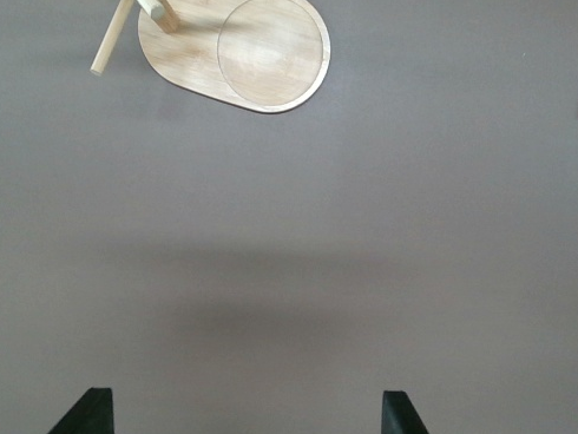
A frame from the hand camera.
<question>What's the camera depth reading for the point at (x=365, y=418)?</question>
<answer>59.7cm.</answer>
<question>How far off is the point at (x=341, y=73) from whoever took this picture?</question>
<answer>53.2cm.</answer>
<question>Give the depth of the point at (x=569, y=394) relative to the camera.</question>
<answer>60.1cm.</answer>
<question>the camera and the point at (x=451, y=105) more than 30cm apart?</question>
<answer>Yep.</answer>
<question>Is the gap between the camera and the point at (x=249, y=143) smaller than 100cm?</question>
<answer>Yep.</answer>
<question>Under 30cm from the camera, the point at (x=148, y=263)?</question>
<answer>Nope.</answer>
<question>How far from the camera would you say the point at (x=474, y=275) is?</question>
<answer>57.2cm.</answer>
